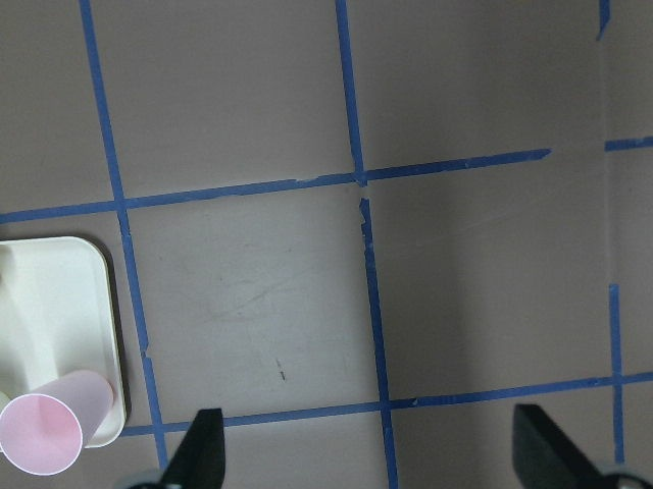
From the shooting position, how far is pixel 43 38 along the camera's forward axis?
0.450 meters

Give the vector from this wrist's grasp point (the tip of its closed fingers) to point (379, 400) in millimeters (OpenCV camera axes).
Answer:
(39, 104, 334)

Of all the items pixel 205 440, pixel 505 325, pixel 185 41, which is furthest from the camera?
pixel 505 325

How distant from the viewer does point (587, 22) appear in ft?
1.446

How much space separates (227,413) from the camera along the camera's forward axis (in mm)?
499

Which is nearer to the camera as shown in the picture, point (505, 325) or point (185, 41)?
point (185, 41)

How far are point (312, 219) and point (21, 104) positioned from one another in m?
0.305

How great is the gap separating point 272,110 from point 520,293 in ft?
1.004

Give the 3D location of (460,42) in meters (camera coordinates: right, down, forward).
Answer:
(0.124, -0.193, 0.445)

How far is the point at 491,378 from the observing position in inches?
19.26

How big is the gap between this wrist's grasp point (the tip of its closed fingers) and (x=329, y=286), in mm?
319

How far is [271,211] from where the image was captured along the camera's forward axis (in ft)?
1.541

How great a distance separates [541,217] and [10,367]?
0.565 meters

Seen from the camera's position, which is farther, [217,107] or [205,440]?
[217,107]

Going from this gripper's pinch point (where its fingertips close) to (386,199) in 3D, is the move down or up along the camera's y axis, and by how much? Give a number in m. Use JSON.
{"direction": "up", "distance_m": 0.104}

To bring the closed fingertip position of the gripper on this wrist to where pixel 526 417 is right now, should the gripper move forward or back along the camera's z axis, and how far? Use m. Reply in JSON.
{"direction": "back", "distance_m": 0.024}

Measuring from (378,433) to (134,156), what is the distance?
377 mm

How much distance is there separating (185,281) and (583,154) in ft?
1.352

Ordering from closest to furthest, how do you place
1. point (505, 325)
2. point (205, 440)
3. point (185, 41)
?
point (205, 440), point (185, 41), point (505, 325)

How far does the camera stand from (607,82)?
44.8 cm

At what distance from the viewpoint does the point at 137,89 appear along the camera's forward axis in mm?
456

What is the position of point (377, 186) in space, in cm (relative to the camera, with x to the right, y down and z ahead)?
(4.7, -5.9, 46.5)

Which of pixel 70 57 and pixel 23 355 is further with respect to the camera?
pixel 23 355

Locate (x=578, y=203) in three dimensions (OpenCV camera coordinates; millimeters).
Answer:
(244, -42, 464)

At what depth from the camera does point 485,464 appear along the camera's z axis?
0.502m

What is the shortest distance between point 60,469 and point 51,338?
13.4cm

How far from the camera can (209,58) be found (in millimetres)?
451
